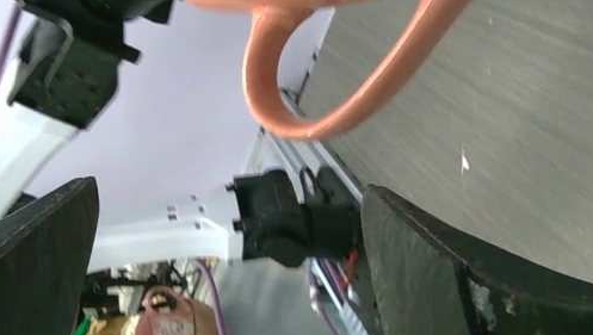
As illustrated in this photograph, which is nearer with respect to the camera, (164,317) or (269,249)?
(269,249)

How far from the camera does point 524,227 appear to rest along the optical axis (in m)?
0.420

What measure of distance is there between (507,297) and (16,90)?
332 millimetres

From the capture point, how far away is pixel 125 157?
793 mm

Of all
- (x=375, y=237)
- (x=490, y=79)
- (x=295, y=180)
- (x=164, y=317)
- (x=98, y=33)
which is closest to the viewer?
(x=375, y=237)

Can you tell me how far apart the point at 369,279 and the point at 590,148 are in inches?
10.32

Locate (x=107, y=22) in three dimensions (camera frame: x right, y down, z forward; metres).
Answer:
(-0.120, -0.093, 0.312)

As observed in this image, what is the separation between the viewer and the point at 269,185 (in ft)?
1.797

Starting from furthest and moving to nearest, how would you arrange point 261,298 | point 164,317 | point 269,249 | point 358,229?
point 164,317
point 261,298
point 358,229
point 269,249

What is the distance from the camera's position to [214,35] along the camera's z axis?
747 mm

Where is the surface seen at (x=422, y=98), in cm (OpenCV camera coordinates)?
(12.5, -7.0, 53.4)

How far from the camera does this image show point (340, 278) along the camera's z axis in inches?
24.20

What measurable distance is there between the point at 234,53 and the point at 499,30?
42.3 centimetres

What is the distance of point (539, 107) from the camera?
1.367 ft

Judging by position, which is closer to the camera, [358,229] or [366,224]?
[366,224]

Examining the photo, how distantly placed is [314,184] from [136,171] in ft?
1.039

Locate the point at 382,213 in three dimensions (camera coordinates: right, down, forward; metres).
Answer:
(0.020, 0.011, 0.130)

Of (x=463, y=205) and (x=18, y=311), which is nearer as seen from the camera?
(x=18, y=311)

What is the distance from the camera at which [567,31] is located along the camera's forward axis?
403 millimetres

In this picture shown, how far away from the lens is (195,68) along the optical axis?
76.5cm

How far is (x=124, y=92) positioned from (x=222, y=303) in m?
0.416

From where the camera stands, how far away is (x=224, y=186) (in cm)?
54.5

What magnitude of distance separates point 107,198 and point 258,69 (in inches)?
28.60
